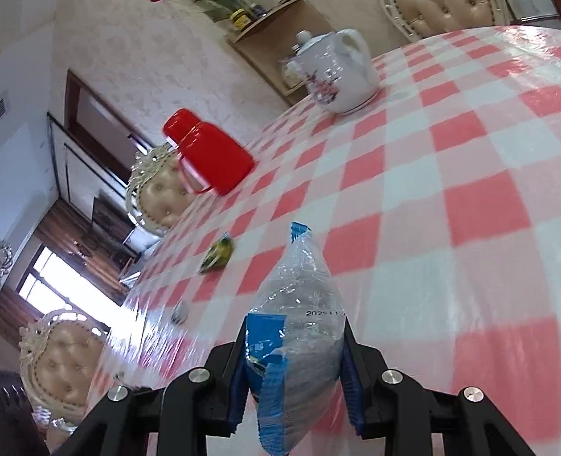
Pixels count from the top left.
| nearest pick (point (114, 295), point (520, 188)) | point (520, 188) |
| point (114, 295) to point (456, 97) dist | 547.5 centimetres |
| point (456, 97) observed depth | 24.9 centimetres |
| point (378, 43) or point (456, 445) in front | point (456, 445) |
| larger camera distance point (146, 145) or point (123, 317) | point (146, 145) |
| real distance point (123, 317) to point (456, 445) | 80.6 centimetres |
